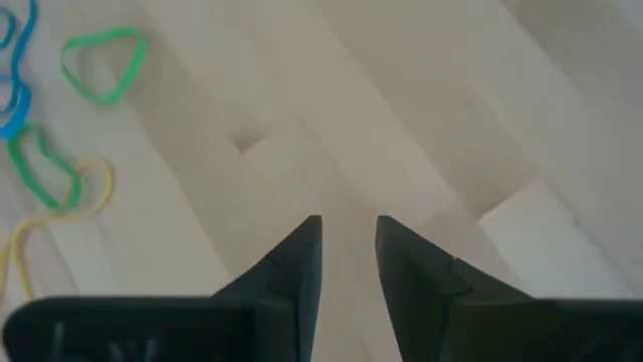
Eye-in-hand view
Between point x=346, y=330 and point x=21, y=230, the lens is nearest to point x=346, y=330.
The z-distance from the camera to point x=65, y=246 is twenty-two centimetres.
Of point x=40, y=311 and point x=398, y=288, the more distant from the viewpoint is point x=398, y=288.
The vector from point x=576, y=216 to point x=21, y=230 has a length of thirty-five centimetres.
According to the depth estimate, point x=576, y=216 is eighteen centimetres from the camera.
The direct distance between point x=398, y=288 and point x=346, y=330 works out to twelve centimetres.
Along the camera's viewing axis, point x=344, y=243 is nineteen centimetres out.
